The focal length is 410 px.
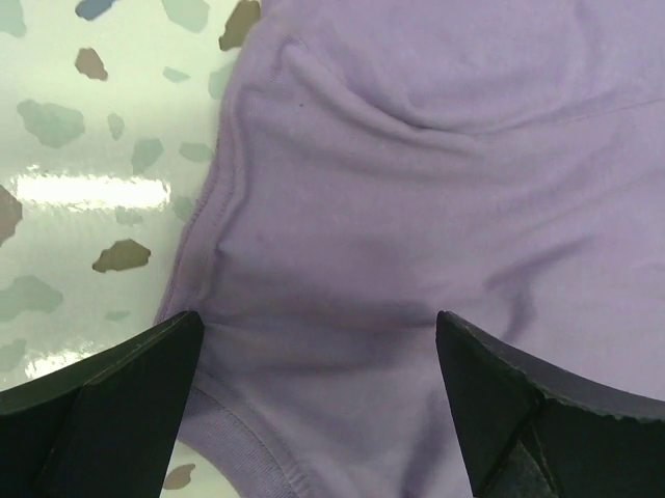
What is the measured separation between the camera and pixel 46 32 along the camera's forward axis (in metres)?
0.130

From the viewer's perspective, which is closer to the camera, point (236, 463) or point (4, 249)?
point (4, 249)

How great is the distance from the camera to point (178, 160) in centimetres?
14.4

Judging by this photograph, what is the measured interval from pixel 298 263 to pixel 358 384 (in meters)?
0.059

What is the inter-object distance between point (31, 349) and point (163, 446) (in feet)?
0.225

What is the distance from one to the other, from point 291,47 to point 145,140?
0.062 metres

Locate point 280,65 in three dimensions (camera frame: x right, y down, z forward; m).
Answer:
(-0.022, -0.068, 0.147)

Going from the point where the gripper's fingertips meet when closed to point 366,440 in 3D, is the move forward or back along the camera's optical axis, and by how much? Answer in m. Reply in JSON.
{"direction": "forward", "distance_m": 0.027}

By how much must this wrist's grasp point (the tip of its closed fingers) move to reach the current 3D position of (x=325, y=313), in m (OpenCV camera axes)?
(0.003, 0.000, 0.014)

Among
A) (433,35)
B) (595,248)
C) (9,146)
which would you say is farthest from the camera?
(595,248)

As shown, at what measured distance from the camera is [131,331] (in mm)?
149

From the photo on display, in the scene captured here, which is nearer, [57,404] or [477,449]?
[57,404]

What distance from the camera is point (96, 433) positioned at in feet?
0.271

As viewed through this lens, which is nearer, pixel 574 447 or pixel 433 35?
pixel 574 447

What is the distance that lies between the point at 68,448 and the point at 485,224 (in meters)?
0.157

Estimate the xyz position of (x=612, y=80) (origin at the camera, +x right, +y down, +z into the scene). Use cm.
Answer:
(12.0, -7.6, 17.6)

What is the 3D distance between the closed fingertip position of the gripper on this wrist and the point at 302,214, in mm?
40

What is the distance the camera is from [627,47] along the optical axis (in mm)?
175

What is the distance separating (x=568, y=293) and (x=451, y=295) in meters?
0.060

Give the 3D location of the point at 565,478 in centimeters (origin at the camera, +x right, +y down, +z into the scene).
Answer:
(3.7, 3.7, 6.6)

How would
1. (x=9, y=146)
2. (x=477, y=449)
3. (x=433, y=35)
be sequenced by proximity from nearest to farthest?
(x=477, y=449) → (x=9, y=146) → (x=433, y=35)

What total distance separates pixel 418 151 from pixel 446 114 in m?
0.019

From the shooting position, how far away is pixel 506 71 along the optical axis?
16.5 cm

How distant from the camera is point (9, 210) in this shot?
13.5 cm

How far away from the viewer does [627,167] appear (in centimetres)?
18.3

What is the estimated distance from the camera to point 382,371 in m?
0.172

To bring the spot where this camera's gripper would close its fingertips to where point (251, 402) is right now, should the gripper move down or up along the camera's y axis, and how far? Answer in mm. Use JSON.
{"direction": "down", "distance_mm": 36}
